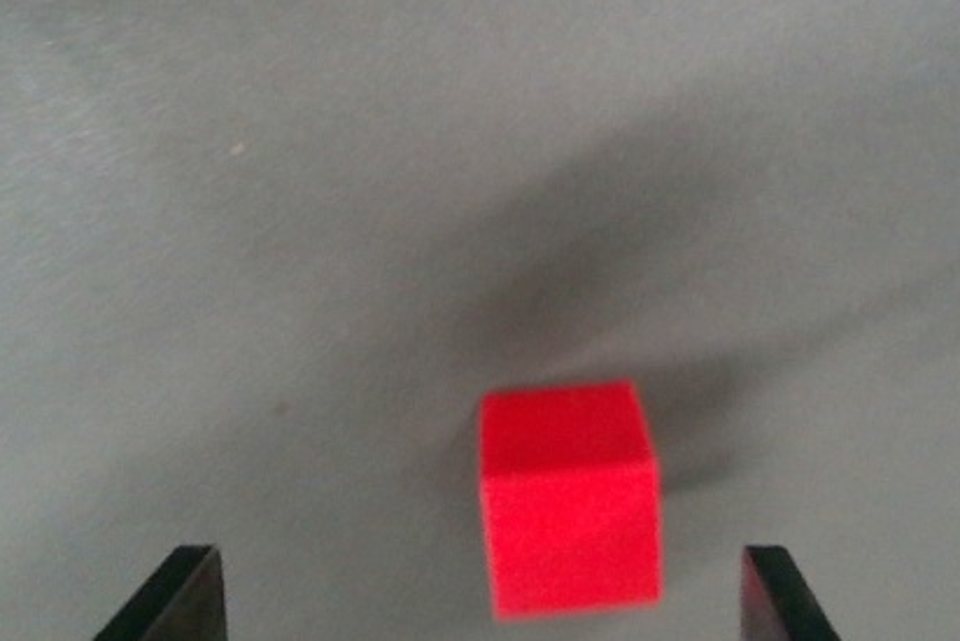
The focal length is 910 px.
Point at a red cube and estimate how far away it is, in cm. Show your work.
Position in the image: (572, 490)
Edges: (561, 389), (580, 610)
Size in the image = sqrt((580 - 561)^2 + (610 - 389)^2) = 222 px
True size: about 4.5 cm
Depth = focal length * true size / size in the image = 910 * 4.5 / 222 = 18.4 cm
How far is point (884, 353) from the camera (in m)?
0.202
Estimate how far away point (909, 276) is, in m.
0.196
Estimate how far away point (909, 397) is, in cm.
20.6
